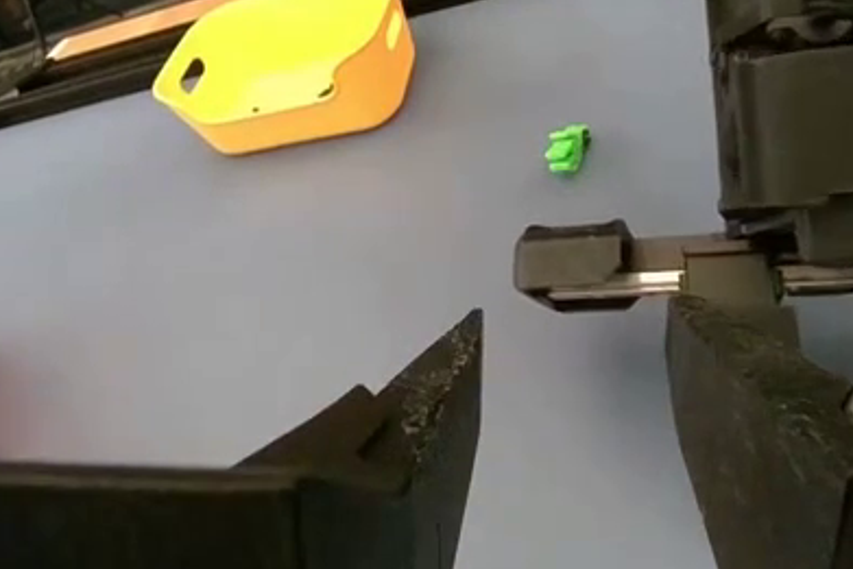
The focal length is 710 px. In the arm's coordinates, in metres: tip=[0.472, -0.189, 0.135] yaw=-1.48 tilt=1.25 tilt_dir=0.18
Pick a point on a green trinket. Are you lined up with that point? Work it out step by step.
Green trinket: pixel (568, 147)
Going straight down, the gripper lands: below the image
Offset right in the image ≈ -0.003 m
Offset up in the image ≈ 0.210 m
Image right, in the arm's axes = (cos(yaw), sin(yaw)) = (cos(-1.48), sin(-1.48)) = (0.091, -0.996)
Image up, in the arm's axes = (-sin(yaw), cos(yaw)) = (0.996, 0.091)
Move = offset right · image right + offset up · image up = -0.003 · (0.091, -0.996) + 0.210 · (0.996, 0.091) = (0.209, 0.022) m
Goal = tip + move = (0.472, -0.189) + (0.209, 0.022) = (0.681, -0.167) m
Distance to move = √(0.209² + 0.022²) = 0.210 m
Lined up (within 0.02 m)? 0.210 ≥ 0.02, so no
